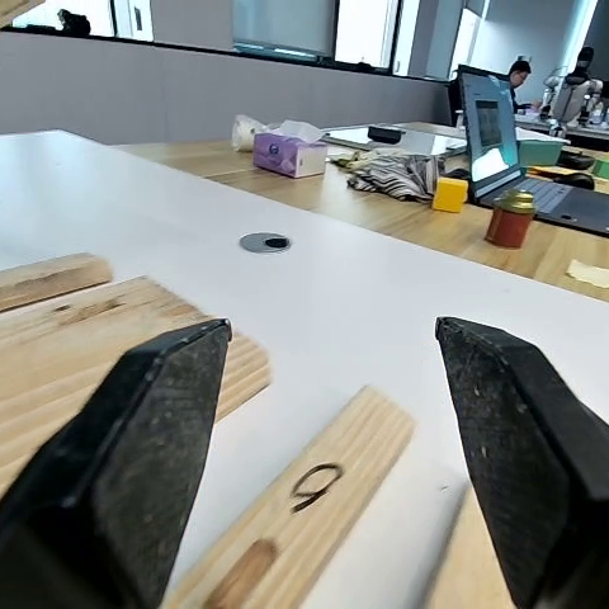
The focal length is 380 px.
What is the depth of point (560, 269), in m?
0.473
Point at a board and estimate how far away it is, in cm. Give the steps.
Location: (267, 561)
Opposite edges: (265, 490), (332, 554)
Size in pixels = √((332 − 265)² + (554 − 490)²) = 93 px
True size ≈ 3.6 cm
Distance from the camera = focal length × true size ÷ size in pixels = 380 × 3.6 ÷ 93 = 14.7 cm
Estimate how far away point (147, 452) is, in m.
0.062
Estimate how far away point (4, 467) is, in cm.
15.8
